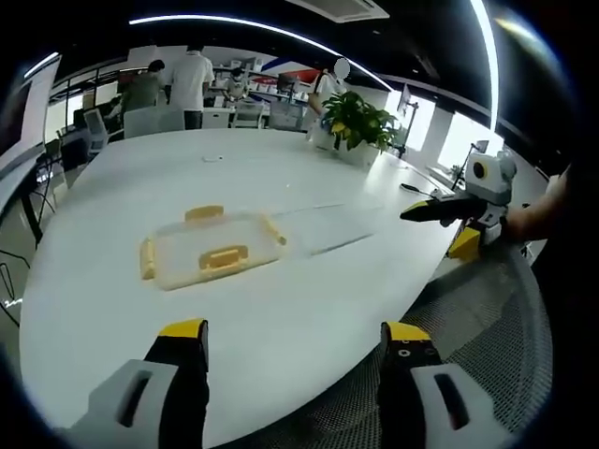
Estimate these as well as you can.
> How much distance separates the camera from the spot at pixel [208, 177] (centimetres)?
About 42.7 cm
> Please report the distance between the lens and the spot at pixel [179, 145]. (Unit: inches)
About 24.1 in
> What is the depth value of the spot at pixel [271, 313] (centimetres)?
About 19.8 cm
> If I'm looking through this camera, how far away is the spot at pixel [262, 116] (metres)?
About 3.068 m
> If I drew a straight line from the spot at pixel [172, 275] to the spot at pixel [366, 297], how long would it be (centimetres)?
About 24.8 cm
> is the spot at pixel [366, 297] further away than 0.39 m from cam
No
